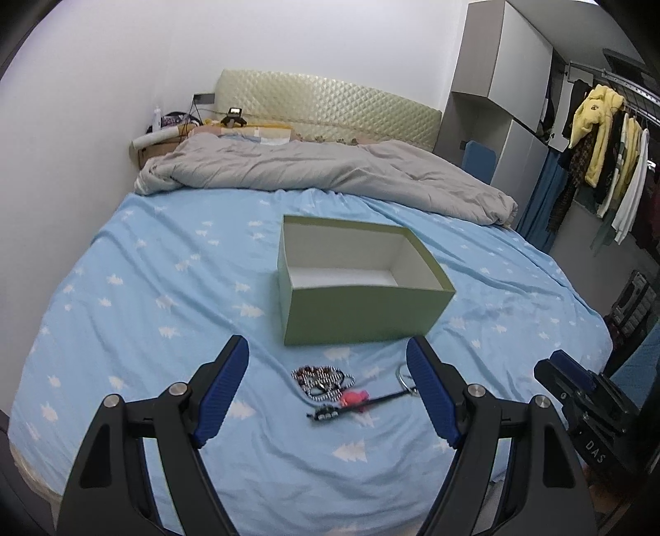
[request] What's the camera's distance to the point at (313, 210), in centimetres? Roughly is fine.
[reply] Around 66 centimetres.
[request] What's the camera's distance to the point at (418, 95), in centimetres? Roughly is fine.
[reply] Around 159 centimetres.
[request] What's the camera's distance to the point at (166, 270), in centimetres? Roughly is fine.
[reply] Around 39 centimetres.
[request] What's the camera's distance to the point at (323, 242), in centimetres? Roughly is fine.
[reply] Around 44 centimetres.
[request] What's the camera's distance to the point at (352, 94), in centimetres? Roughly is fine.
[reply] Around 149 centimetres.
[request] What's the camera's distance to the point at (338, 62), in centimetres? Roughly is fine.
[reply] Around 137 centimetres.
